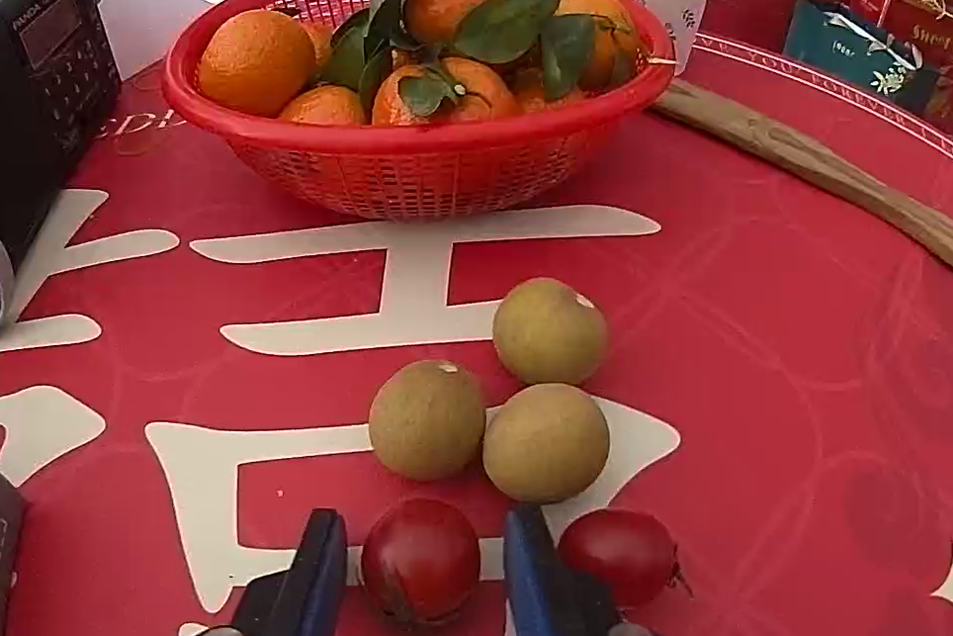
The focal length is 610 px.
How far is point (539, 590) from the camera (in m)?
0.091
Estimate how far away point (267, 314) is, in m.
0.167
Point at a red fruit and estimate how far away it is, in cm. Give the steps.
Location: (423, 549)
Edge pixels: (382, 609), (460, 512)
Size in pixels = sqrt((460 - 382)**2 + (609 - 512)**2) = 124 px
True size ~ 2.3 cm
Depth = focal length * true size / size in pixels = 610 * 2.3 / 124 = 11.3 cm
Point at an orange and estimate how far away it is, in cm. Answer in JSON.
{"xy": [258, 58], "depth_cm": 15.6}
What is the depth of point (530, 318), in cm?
13.6
